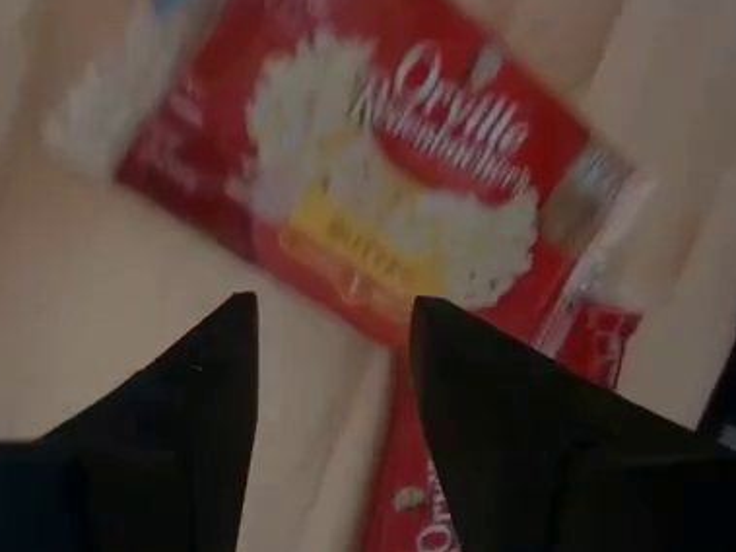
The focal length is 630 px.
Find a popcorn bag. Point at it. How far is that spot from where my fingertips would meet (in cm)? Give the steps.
Where the fingertips would meet: pixel (342, 326), depth: about 11.0 cm
Popcorn bag: pixel (354, 140), depth: about 19.6 cm
Ahead = object depth - fingertip depth = 19.6 - 11.0 = 8.6 cm
Right of the fingertips: about 1.2 cm
Down from the fingertips: about -4.3 cm
Total distance = sqrt(ahead^2 + right^2 + down^2) = sqrt(8.6^2 + 1.2^2 + (-4.3)^2) = 9.7 cm
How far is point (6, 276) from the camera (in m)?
0.178
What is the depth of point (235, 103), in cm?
18.2
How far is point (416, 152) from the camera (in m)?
0.205
